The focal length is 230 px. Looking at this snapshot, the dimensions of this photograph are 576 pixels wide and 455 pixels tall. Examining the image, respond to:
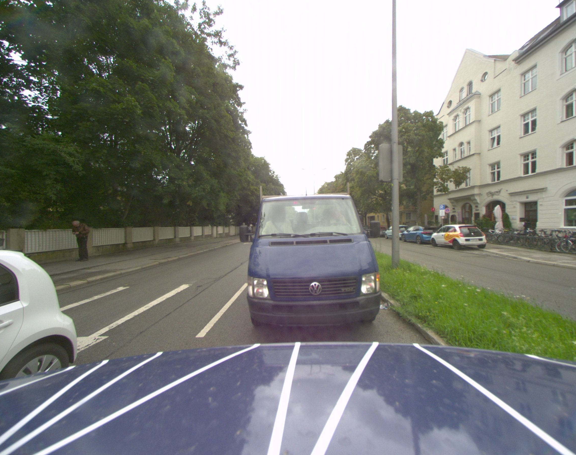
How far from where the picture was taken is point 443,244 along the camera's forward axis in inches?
588

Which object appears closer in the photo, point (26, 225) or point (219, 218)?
point (26, 225)

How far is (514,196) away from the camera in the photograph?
19.9 meters

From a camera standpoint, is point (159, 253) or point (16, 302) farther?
point (159, 253)

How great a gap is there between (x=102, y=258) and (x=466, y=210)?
111ft

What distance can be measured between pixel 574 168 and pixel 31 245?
3126 centimetres

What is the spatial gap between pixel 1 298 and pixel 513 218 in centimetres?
2924

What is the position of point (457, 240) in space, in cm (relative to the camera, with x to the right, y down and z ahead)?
(1033, 79, 1358)

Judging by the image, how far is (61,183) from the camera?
10375 millimetres

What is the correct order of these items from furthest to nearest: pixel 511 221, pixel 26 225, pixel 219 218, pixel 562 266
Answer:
pixel 219 218 → pixel 511 221 → pixel 26 225 → pixel 562 266

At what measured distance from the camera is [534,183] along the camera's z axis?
59.6 feet

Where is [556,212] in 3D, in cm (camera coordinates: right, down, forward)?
(2044, -112, 1655)

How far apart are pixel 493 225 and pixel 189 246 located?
26.9 m

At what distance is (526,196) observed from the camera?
62.2 feet

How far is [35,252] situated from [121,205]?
499 cm

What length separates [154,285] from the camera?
717 cm

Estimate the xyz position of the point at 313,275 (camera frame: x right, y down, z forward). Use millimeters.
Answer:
(314, 597, 2832)

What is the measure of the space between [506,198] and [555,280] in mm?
19523

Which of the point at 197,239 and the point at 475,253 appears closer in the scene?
the point at 475,253

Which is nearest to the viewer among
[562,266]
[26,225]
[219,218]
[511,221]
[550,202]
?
[562,266]

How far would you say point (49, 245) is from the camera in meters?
10.2

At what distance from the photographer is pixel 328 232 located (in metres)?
4.39

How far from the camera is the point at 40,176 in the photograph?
9.22 metres
